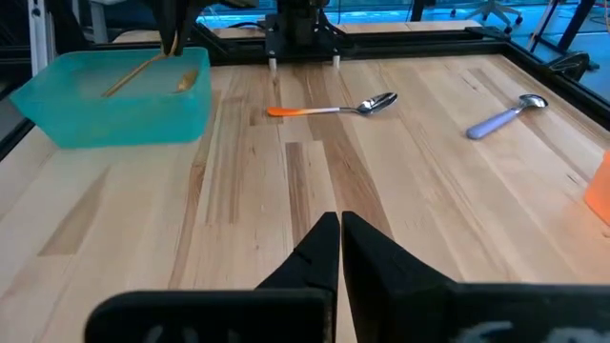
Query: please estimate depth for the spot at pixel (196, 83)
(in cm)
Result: I'd say 34cm.
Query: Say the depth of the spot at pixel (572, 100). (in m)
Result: It's about 0.43m away.
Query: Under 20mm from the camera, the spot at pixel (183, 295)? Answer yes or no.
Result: No
